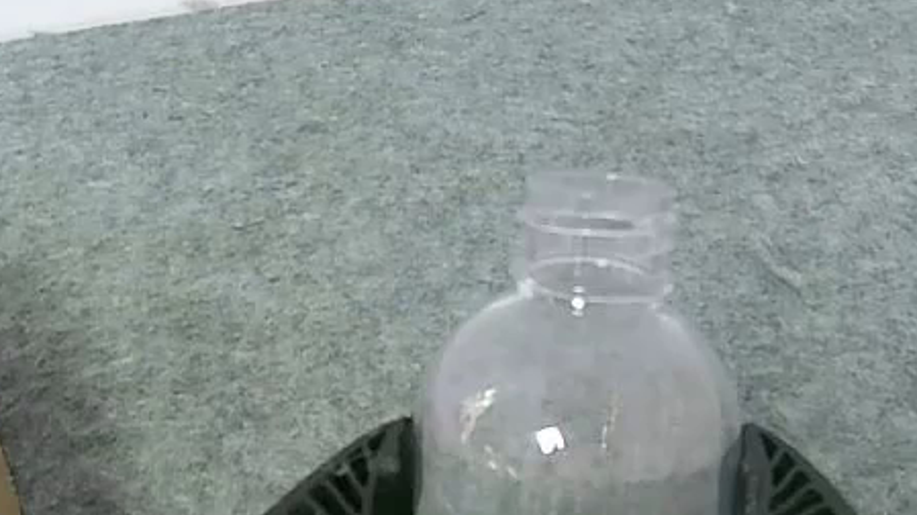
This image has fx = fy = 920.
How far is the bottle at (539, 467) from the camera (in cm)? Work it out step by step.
Real size ≈ 4.2 cm
Edge pixels: (421, 460), (727, 479)
Apparent size = √((727 − 421)² + (479 − 460)²) = 307 px
Distance = focal length × real size / apparent size = 920 × 4.2 / 307 = 12.6 cm
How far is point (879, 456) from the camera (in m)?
0.236
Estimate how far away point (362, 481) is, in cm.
11.7
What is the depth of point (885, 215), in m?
0.280
